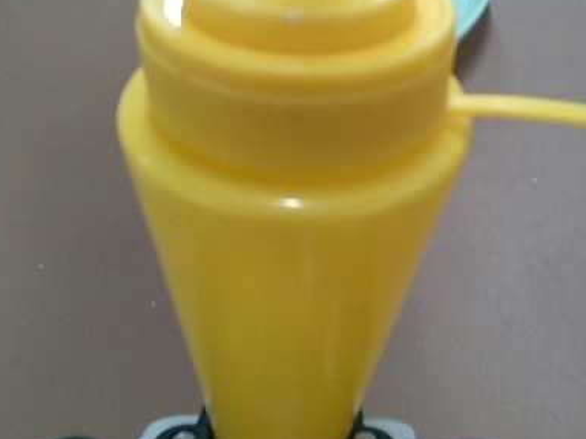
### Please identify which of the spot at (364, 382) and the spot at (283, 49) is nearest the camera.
spot at (283, 49)

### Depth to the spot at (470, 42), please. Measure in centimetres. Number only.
35.7

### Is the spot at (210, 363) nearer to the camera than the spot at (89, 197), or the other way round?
spot at (210, 363)

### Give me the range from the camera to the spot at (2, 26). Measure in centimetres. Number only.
48.8

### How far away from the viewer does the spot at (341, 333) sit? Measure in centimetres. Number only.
8.5

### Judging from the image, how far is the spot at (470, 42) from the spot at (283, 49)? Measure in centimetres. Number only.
32.6

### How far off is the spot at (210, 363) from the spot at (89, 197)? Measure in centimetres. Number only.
29.7

